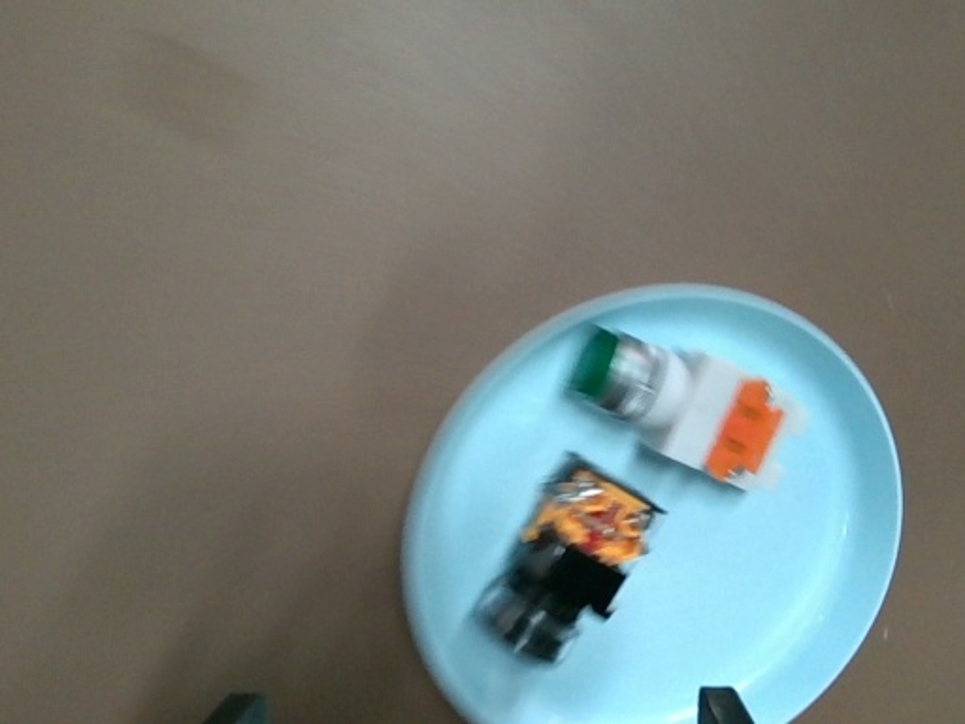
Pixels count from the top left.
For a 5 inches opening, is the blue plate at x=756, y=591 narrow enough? no
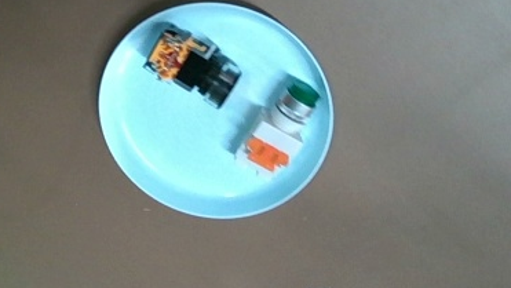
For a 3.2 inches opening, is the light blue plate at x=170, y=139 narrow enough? no
